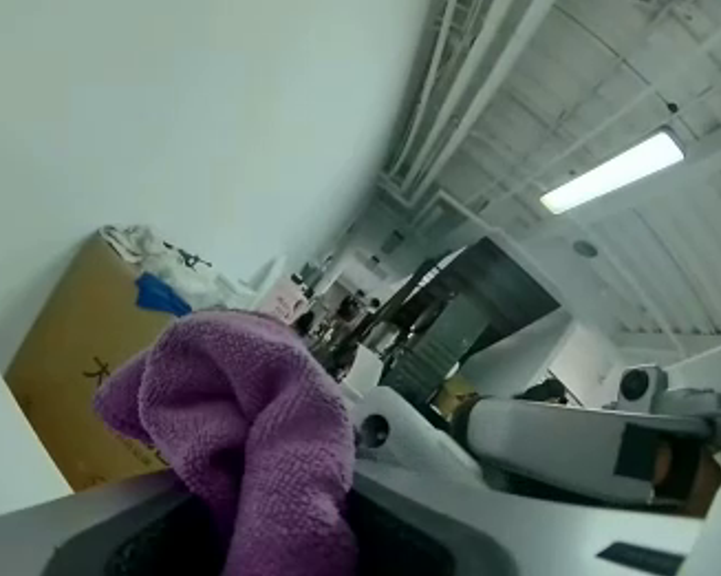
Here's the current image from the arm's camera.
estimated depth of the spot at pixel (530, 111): 219 centimeters.
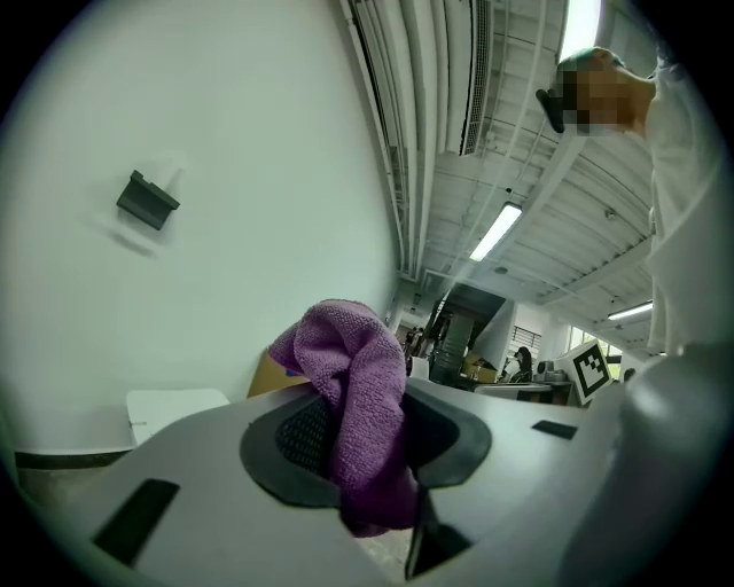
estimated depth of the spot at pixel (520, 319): 300 centimeters.
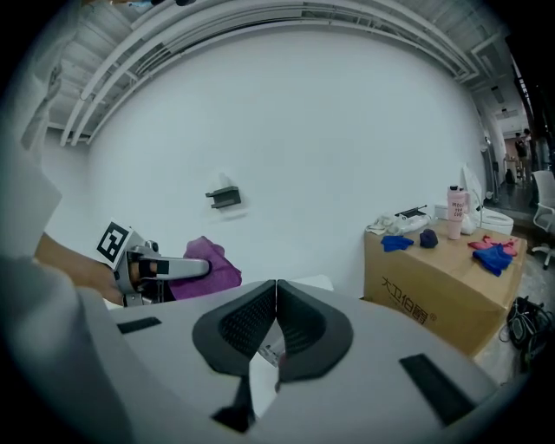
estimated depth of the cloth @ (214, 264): 20 centimeters.
